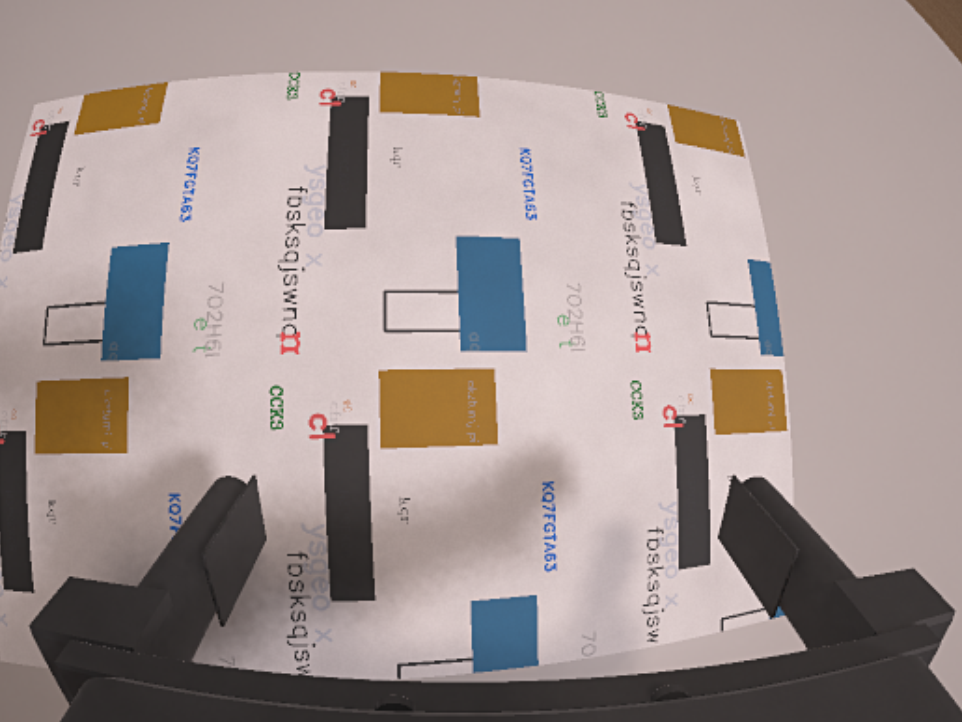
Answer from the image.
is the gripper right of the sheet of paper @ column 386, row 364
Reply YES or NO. YES
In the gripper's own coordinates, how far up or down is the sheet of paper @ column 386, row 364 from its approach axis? Up 1.7 centimeters
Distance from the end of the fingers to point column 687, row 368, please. ~10.5 centimeters
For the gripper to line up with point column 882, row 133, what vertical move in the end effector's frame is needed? Up 12.7 centimeters
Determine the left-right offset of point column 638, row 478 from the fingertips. Right 5.1 centimeters
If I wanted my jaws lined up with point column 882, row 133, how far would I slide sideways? Right 22.9 centimeters
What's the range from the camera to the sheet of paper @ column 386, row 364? ~17.5 centimeters
